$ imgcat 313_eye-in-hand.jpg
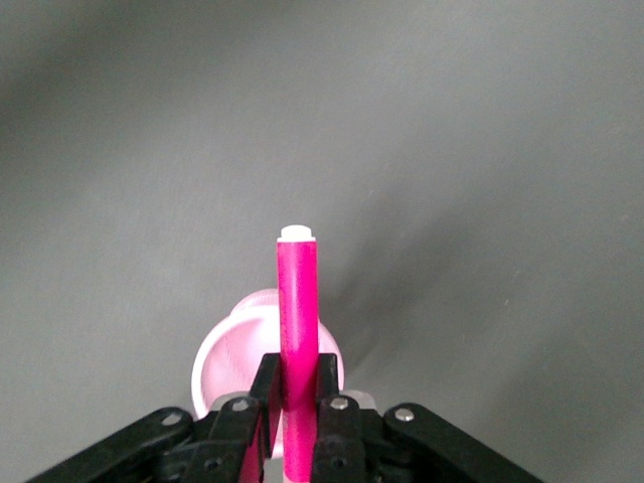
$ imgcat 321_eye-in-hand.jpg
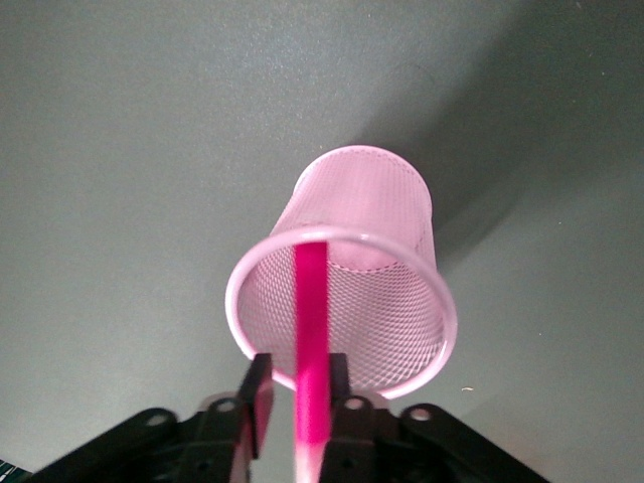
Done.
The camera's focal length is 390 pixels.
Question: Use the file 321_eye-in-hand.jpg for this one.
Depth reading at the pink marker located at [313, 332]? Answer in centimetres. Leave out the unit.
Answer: 13.9

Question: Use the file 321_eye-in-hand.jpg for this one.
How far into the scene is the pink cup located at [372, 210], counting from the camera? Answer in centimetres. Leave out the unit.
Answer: 14.6

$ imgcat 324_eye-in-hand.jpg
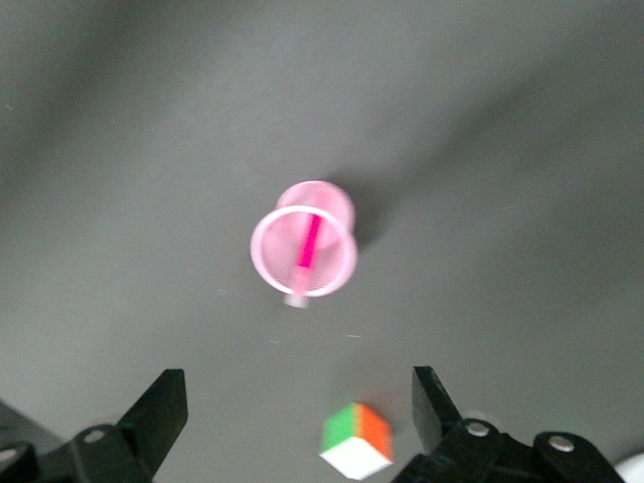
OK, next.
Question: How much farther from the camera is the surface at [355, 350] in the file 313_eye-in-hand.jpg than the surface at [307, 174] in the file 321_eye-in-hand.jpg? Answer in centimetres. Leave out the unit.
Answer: 11.9

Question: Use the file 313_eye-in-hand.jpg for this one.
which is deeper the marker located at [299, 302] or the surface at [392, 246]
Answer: surface at [392, 246]

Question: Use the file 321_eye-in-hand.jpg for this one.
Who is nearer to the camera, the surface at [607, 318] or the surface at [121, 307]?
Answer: surface at [607, 318]

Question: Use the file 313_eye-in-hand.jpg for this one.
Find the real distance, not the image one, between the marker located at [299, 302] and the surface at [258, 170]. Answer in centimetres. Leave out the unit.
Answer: 20.0

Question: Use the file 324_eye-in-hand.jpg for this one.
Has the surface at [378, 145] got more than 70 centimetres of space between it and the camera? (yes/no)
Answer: No

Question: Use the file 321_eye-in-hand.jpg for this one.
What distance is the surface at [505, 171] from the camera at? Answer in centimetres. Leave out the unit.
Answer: 20.3

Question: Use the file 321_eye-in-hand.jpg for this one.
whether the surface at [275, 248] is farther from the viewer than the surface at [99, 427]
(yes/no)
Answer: No

